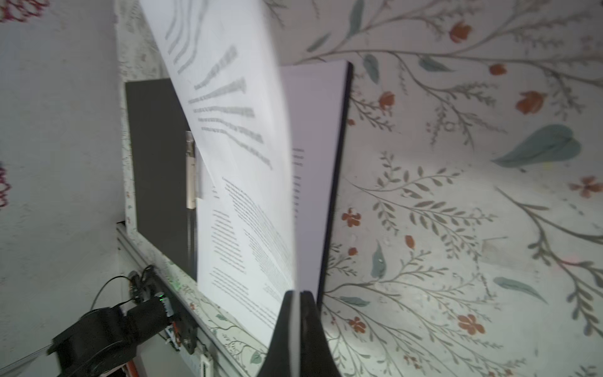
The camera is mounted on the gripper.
The extra depth of the point at column 319, row 297 over the point at column 526, row 124 is 9.8 cm.
The segment joining the point at column 105, row 270 and the point at column 526, row 124 has a length of 88.2 cm.
The depth at the point at column 542, row 249 is 12.2 cm.
For the point at column 353, row 307 versus the point at column 116, row 19, the deeper object is the point at column 116, row 19.
The distance from the camera to the point at column 66, row 207 is 49.9 cm.
The distance from the point at column 542, row 249 to the point at column 116, row 19 is 69.1 cm.
Between the point at column 66, row 207 and the point at column 353, row 307, the distance is 68.1 cm.
Looking through the camera, the point at column 105, row 270 is about 60.3 cm away.
